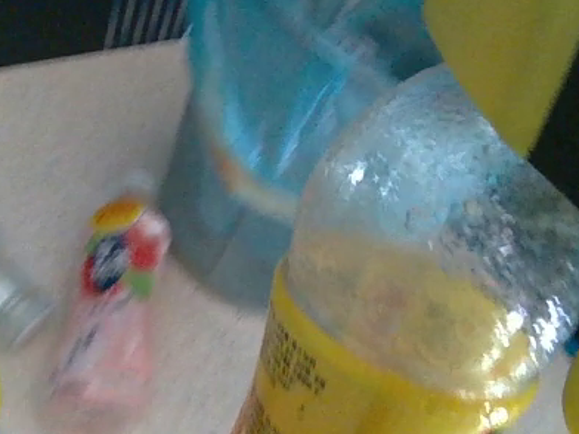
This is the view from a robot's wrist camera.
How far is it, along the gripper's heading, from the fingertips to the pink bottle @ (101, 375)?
197 millimeters

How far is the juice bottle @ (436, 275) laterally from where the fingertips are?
right: 28 millimeters

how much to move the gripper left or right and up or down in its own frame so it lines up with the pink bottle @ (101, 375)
left: 113 millimeters; down: 213 millimeters

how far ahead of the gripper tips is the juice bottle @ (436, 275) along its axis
17 millimeters

